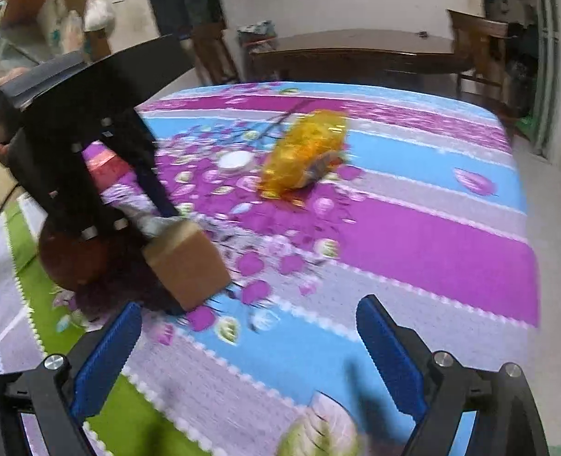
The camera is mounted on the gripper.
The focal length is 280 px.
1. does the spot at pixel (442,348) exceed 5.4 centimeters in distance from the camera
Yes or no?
yes
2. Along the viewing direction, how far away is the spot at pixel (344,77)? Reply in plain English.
89.3 centimeters.
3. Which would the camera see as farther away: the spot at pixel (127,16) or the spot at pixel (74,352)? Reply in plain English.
The spot at pixel (127,16) is the more distant one.
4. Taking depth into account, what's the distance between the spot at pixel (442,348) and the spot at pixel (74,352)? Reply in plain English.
My estimate is 16.2 centimeters.
